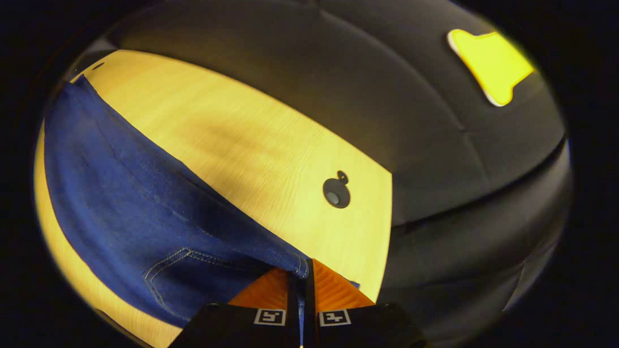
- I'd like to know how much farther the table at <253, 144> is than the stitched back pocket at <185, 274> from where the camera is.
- 142 mm
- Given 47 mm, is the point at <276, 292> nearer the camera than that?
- no
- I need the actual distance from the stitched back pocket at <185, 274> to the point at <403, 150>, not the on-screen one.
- 411 mm
